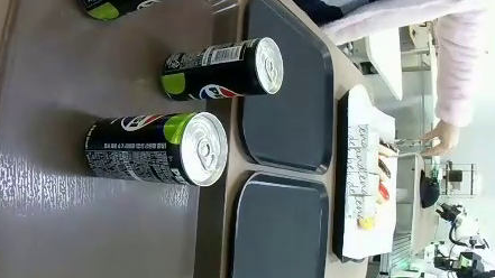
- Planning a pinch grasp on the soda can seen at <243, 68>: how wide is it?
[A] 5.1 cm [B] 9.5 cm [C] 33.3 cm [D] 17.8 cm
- A
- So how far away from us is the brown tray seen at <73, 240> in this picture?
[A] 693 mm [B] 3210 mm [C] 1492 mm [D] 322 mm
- D
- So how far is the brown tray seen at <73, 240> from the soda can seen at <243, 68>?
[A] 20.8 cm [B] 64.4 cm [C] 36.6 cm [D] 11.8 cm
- A
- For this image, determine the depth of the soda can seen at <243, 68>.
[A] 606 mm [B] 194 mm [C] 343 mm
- C
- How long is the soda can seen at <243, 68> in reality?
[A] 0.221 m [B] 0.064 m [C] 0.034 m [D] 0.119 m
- D
